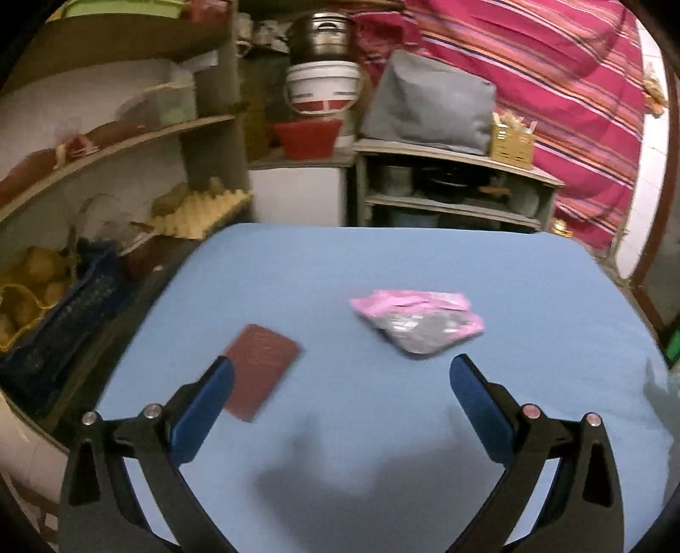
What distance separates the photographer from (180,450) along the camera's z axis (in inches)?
2.19

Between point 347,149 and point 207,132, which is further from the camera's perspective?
point 347,149

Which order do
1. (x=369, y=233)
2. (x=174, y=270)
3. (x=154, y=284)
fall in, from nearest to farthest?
(x=369, y=233), (x=154, y=284), (x=174, y=270)

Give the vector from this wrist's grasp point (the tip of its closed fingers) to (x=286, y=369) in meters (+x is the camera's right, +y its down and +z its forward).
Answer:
(-0.044, 0.038, 0.071)

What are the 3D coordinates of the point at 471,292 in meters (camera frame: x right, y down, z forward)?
(0.149, 0.015, 0.273)

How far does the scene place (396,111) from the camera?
81.3 centimetres

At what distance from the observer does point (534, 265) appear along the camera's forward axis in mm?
309

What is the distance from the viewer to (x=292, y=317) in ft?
0.835

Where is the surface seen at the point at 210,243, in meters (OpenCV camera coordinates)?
(-0.211, -0.058, 0.385)

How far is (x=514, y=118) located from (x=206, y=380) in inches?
42.44

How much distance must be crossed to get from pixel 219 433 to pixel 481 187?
1021 millimetres

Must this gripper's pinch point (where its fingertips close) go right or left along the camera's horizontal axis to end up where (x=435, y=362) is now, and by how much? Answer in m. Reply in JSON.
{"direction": "right", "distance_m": 0.082}

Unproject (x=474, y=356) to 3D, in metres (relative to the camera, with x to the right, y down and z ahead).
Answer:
(0.120, 0.069, 0.206)

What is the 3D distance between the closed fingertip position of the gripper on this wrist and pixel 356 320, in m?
0.120

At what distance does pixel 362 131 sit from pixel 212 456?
3.553 ft

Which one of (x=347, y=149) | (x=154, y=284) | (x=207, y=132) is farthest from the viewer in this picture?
(x=347, y=149)

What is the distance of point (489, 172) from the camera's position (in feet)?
2.800

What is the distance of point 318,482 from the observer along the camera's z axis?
0.132 m

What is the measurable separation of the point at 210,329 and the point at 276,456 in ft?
0.486

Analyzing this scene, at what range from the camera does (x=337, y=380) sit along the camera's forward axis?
0.650 ft

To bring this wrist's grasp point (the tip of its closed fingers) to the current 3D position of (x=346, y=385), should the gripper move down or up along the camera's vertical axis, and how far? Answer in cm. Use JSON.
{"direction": "down", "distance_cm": 4.8}

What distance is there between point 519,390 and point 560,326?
0.383ft

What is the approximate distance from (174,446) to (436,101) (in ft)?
3.220

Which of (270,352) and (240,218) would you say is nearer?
(270,352)

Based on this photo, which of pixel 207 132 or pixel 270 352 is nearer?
pixel 270 352

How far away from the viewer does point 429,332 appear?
0.206 meters

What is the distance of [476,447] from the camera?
0.142 meters
